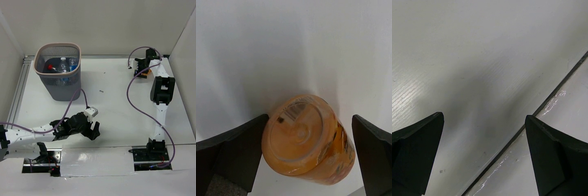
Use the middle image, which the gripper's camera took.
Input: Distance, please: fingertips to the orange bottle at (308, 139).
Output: Approx. 3.7 centimetres.
